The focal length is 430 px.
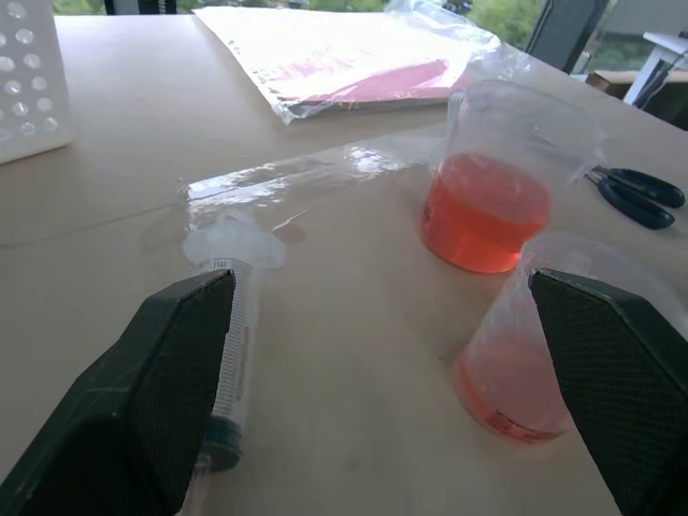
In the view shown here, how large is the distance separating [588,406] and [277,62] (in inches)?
18.01

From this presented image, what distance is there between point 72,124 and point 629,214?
1.604 ft

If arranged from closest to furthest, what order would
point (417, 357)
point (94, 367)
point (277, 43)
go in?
point (94, 367) → point (417, 357) → point (277, 43)

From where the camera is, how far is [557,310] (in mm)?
90

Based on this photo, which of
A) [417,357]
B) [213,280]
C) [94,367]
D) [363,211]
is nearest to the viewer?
[94,367]

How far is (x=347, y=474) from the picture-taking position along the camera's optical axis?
18.4 cm

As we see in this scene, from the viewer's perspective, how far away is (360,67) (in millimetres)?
479

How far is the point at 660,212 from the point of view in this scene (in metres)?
0.394

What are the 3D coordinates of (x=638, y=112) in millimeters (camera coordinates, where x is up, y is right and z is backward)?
(224, 439, -614)

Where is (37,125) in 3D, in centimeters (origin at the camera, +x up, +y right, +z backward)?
(9.7, -21.6, -29.3)

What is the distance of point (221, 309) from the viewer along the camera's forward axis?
91mm

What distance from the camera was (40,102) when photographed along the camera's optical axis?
11.27 inches

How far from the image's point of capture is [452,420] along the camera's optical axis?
0.217m

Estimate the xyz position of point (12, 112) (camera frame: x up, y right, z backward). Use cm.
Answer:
(10.1, -22.2, -27.8)

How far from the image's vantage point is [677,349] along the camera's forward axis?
0.063 metres

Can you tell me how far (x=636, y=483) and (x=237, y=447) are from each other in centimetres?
13.8

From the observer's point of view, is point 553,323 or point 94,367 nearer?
point 94,367

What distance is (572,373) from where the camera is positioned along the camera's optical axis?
0.271 feet

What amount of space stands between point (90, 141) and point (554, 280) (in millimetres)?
361

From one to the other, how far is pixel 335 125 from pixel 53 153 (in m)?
0.244

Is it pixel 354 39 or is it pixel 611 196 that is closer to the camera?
pixel 611 196

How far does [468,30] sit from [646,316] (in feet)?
2.016

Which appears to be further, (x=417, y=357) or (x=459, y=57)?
(x=459, y=57)
